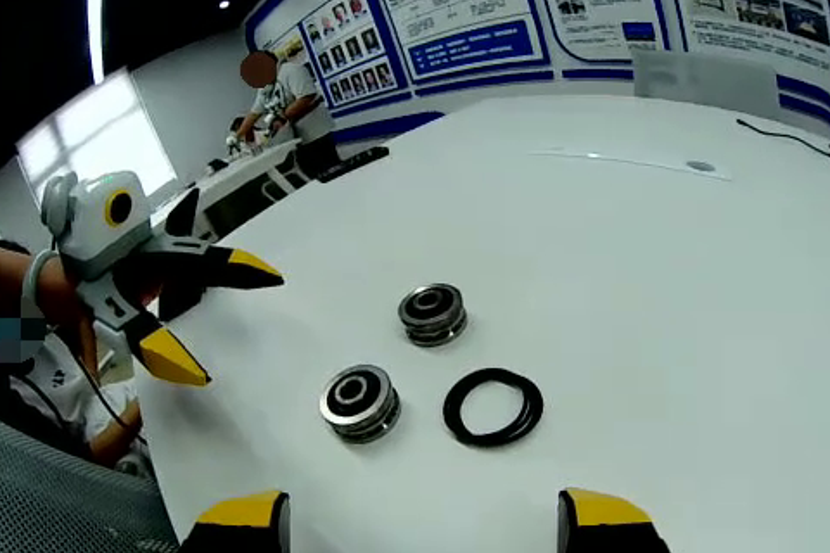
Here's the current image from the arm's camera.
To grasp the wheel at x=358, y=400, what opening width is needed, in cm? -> Around 3.9cm, I'd say.
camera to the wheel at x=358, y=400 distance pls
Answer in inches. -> Roughly 7.0in from the viewpoint.
